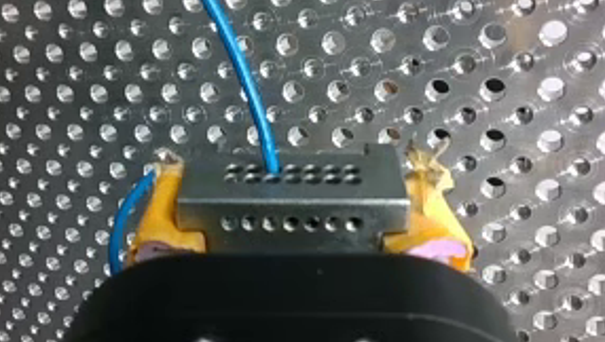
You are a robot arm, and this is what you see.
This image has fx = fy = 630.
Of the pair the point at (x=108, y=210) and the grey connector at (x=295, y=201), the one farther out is the point at (x=108, y=210).
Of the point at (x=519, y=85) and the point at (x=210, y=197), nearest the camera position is the point at (x=210, y=197).
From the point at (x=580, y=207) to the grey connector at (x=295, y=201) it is 18.6 cm.
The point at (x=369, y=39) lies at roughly 26.9 cm from the camera.
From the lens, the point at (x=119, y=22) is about 30.6 cm away.
